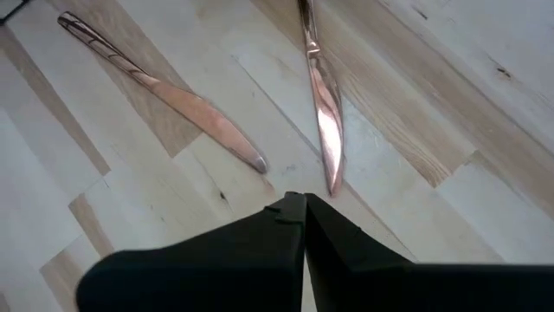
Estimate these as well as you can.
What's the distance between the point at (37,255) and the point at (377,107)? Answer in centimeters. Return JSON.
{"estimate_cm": 28.9}

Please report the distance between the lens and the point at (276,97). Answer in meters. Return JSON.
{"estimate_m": 0.224}

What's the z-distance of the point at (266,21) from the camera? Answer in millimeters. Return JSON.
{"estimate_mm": 237}

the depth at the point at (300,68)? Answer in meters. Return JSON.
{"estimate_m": 0.227}

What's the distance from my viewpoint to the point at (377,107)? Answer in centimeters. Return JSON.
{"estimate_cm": 21.6}

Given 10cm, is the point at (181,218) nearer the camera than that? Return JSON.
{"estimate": false}

